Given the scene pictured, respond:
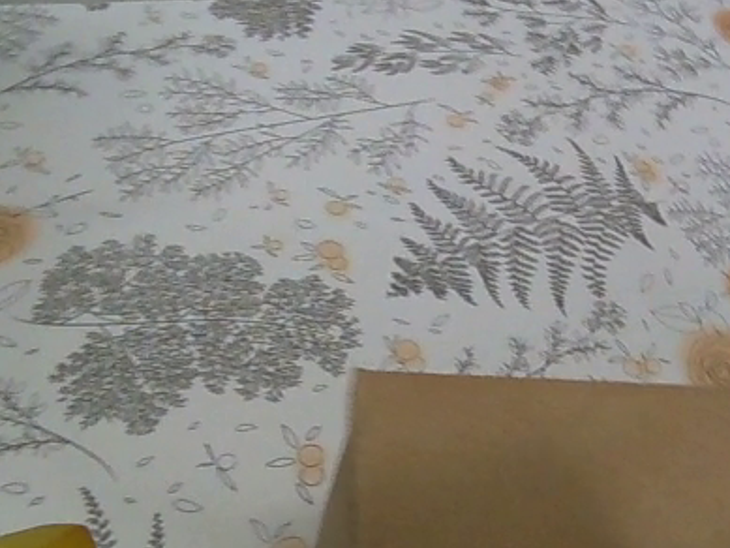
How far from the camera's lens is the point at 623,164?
392mm

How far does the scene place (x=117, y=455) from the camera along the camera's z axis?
284 mm

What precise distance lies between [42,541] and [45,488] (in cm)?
20.6

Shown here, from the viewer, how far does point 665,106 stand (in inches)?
16.58

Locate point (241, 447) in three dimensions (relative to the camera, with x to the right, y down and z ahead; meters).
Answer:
(-0.047, 0.068, 0.290)

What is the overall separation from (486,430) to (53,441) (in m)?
0.216

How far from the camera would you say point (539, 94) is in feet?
1.354

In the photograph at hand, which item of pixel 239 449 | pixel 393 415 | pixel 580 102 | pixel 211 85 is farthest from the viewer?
pixel 580 102

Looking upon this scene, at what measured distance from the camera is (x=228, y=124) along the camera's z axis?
14.74 inches

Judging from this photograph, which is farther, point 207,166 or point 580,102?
point 580,102

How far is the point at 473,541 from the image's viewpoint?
110 mm

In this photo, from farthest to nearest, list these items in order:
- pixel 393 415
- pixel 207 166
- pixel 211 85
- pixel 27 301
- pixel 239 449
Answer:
pixel 211 85
pixel 207 166
pixel 27 301
pixel 239 449
pixel 393 415

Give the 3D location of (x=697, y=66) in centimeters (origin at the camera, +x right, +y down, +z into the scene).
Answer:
(21.1, -13.2, 44.4)

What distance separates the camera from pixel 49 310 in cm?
31.2

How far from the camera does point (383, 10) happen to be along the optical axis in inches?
17.05

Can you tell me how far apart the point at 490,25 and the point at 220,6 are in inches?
6.17

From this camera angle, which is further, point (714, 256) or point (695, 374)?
point (714, 256)

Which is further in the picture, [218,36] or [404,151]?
[218,36]

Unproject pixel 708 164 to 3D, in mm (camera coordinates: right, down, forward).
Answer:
(197, -63, 401)

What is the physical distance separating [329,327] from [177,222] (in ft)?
0.279

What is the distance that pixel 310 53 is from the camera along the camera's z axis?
0.407 metres

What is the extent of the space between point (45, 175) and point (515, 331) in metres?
0.223
